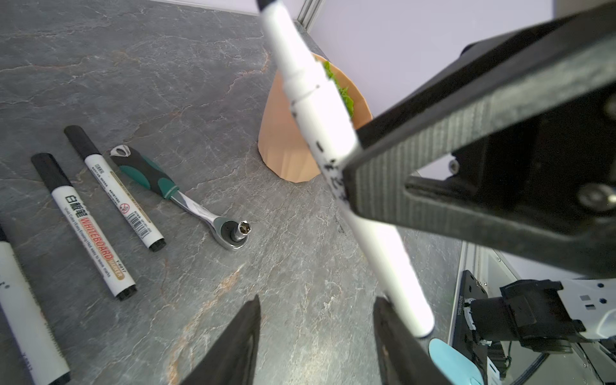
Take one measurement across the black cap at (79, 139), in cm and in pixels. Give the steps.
Actual size ≈ 3.2 cm
Edge pixels: (69, 125), (90, 154)
Apparent size = √((90 − 69)² + (154 − 125)²) = 36 px
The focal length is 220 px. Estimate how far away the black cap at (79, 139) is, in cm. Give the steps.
Distance from the camera = focal length × actual size / apparent size = 220 × 3.2 / 36 = 19.6 cm
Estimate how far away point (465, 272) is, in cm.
46.8
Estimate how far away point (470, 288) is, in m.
0.448
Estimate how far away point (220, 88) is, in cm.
34.3
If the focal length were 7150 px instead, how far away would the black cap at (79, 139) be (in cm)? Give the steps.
Distance from the camera = focal length × actual size / apparent size = 7150 × 3.2 / 36 = 635.6 cm
